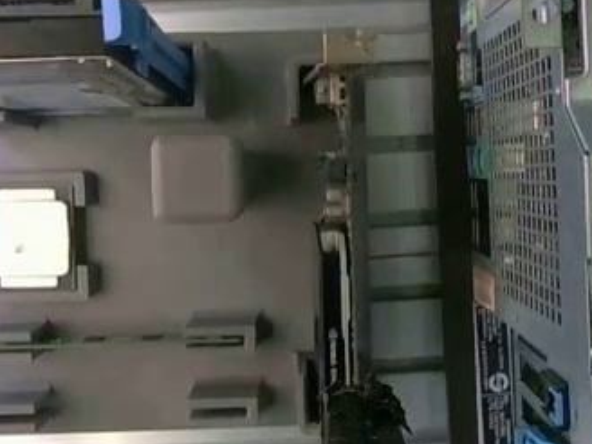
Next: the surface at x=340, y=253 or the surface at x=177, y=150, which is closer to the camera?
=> The surface at x=177, y=150
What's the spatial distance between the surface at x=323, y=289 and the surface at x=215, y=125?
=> 11.8 cm
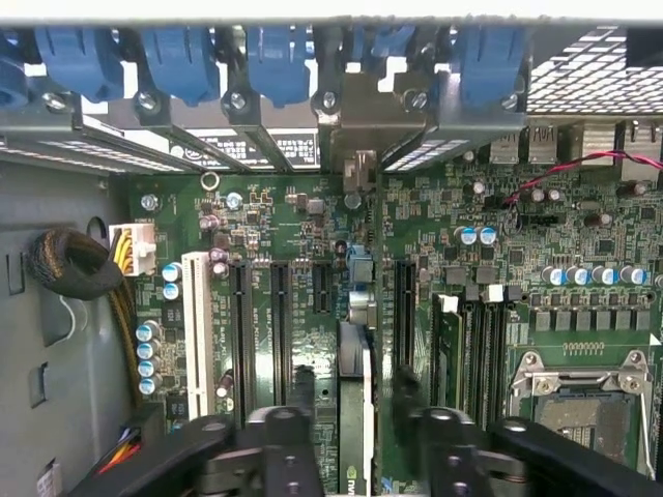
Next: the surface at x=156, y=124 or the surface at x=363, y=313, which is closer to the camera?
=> The surface at x=156, y=124
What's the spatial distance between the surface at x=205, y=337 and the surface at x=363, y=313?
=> 9.0 cm
